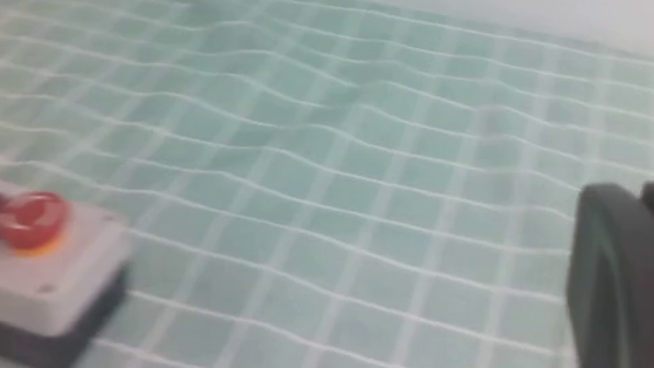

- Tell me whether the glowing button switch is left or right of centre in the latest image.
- Left
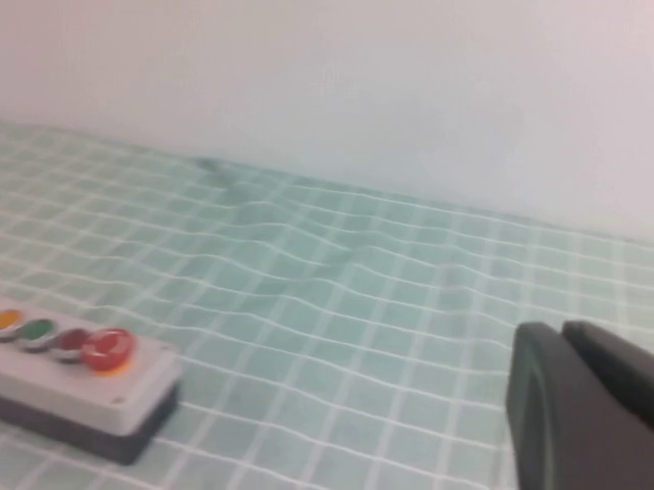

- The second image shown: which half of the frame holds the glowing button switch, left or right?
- Left
